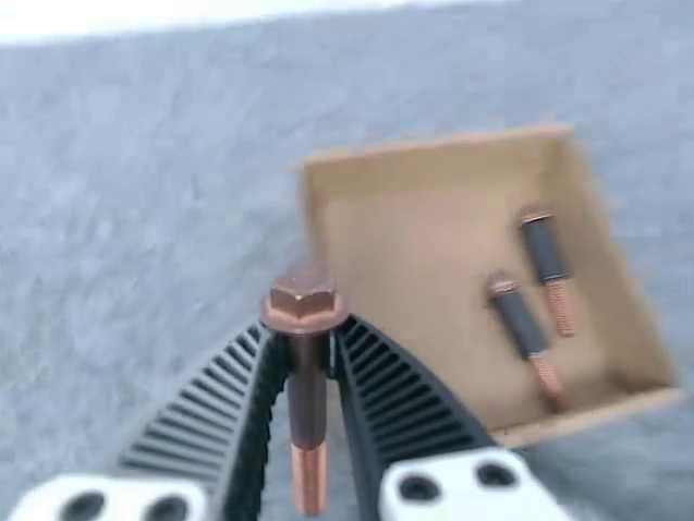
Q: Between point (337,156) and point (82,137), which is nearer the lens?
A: point (337,156)
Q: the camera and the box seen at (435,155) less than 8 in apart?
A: no
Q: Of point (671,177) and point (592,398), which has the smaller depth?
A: point (592,398)
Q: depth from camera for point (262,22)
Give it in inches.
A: 13.4 in
